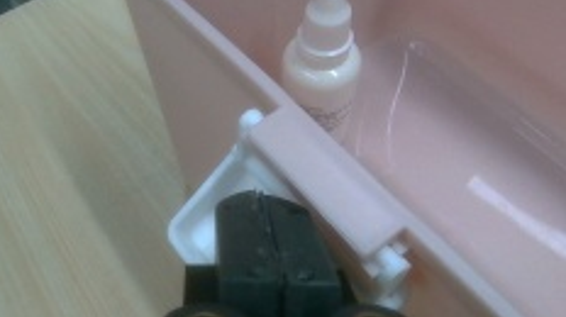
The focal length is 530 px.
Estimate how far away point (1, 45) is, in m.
0.30
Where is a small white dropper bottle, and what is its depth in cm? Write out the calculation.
Position in the image: (323, 54)
Endpoints: (288, 46), (359, 64)
Size in pixels = √((359 - 288)² + (64 - 46)²) = 73 px
Actual size ≈ 2.7 cm
Depth = focal length × actual size / size in pixels = 530 × 2.7 / 73 = 19.6 cm
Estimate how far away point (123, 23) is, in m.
0.30
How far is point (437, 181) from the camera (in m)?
0.23
